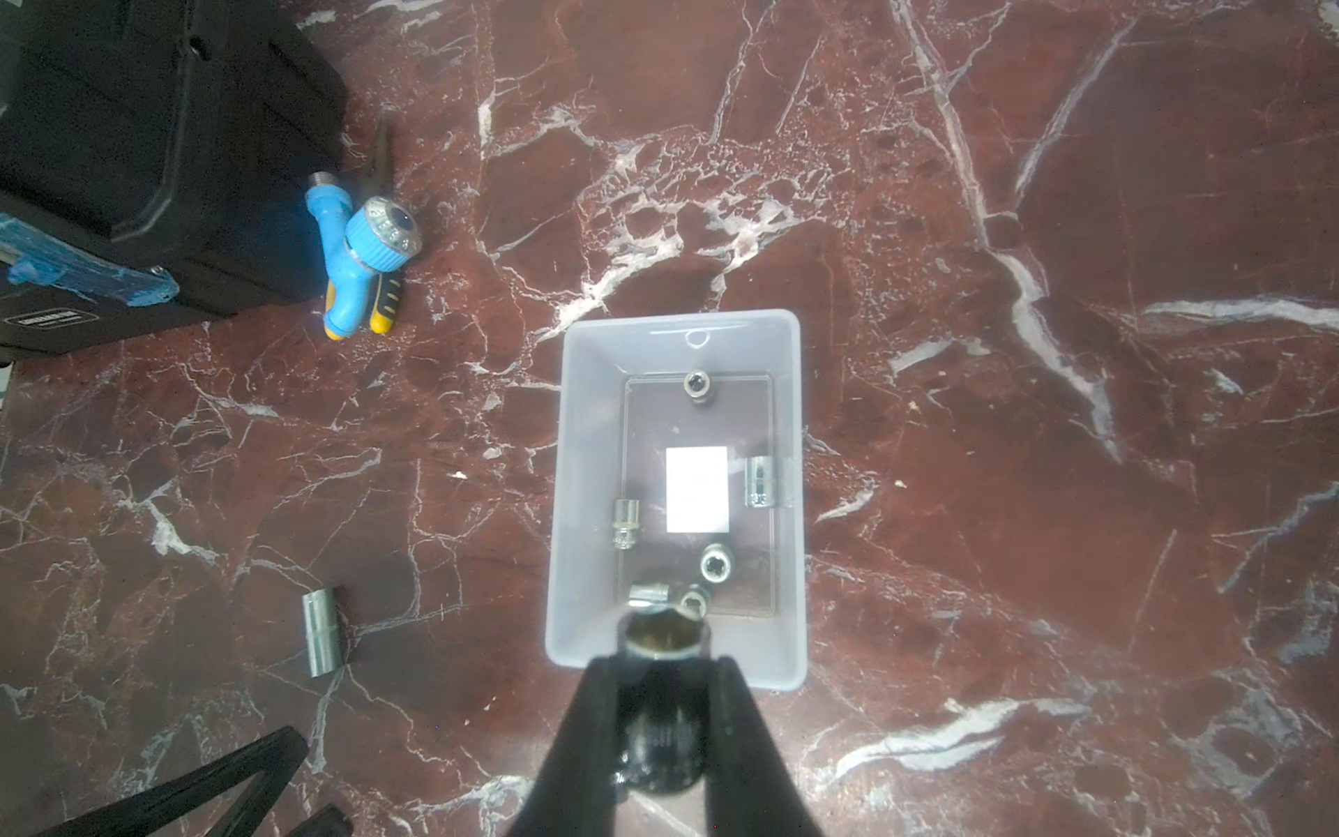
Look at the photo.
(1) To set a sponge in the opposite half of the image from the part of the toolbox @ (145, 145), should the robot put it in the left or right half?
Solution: right
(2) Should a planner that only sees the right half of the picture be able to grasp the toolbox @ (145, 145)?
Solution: no
